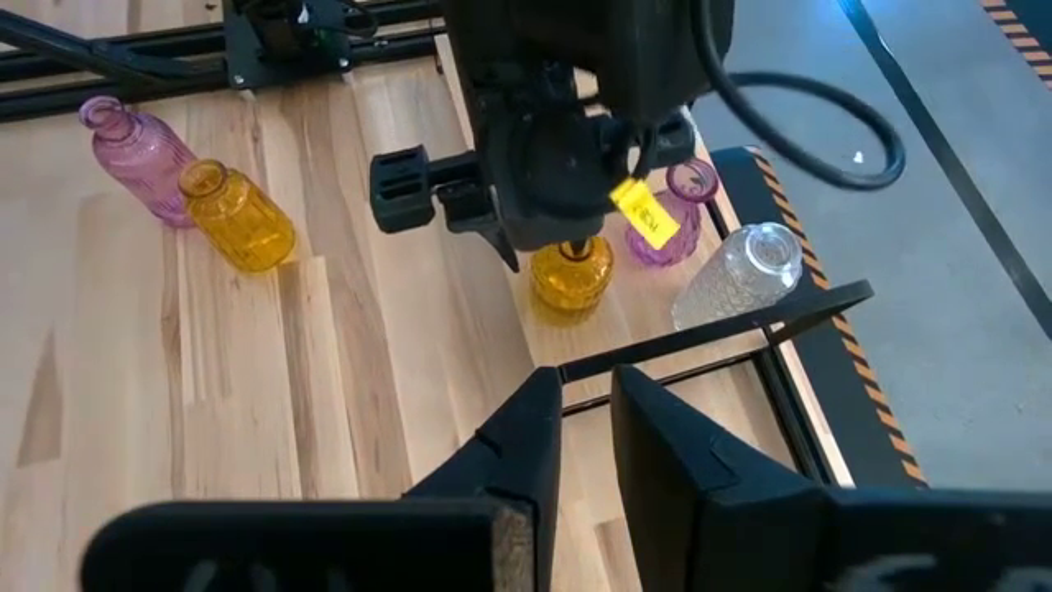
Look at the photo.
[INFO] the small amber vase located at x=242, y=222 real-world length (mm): 109
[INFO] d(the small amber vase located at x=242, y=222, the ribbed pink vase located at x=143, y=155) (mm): 94
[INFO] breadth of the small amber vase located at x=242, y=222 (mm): 59
